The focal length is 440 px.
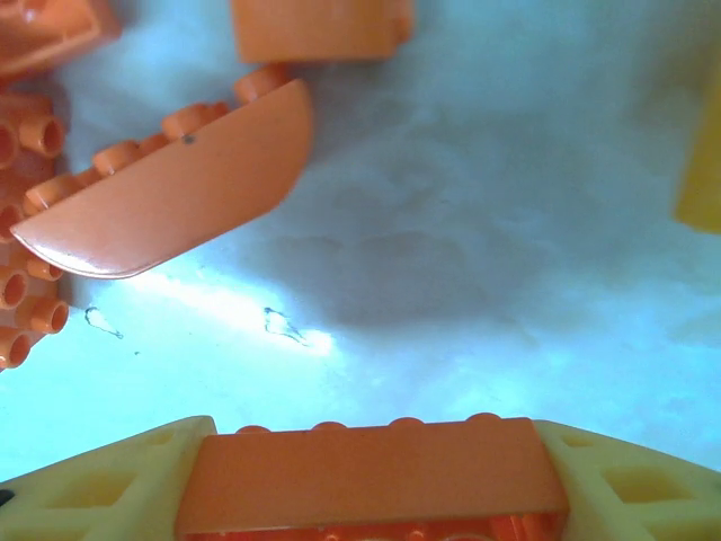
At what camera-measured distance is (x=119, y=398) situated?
0.139 meters

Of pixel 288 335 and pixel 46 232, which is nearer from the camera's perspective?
pixel 46 232

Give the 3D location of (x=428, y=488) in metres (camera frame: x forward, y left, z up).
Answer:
(0.071, -0.011, -0.034)

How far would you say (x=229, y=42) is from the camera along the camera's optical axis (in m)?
0.102

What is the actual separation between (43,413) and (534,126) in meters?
0.170

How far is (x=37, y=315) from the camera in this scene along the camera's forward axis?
0.112 meters

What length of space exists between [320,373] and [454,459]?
0.069 m

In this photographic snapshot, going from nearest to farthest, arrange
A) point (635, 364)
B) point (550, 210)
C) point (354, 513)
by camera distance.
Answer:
point (354, 513)
point (550, 210)
point (635, 364)

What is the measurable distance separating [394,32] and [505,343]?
0.093 m

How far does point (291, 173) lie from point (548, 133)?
2.76 inches

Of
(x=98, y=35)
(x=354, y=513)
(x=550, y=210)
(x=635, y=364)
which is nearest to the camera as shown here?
(x=354, y=513)

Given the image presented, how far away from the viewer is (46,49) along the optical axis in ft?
0.293

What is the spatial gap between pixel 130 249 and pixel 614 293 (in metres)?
0.130

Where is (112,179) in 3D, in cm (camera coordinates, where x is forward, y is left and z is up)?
(8.2, 4.6, 1.8)

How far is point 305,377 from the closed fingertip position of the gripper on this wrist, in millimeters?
49

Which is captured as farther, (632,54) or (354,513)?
(632,54)

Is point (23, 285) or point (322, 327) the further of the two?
point (322, 327)

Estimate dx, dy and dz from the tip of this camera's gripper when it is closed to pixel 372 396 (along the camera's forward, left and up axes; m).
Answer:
(0.049, -0.003, -0.003)

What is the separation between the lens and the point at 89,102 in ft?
0.348

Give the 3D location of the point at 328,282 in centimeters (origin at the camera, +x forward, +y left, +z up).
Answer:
(12.7, 0.9, -0.2)

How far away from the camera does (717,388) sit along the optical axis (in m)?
0.147

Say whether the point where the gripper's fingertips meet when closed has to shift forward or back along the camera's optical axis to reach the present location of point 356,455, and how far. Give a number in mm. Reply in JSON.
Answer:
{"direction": "back", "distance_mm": 18}

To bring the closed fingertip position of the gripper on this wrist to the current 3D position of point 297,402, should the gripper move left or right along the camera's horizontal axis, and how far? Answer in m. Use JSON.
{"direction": "left", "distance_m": 0.021}

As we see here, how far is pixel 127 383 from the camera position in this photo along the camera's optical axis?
0.137m

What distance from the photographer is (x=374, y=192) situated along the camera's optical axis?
0.117 meters

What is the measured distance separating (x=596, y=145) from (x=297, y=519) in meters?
0.111

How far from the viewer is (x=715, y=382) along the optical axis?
146 millimetres
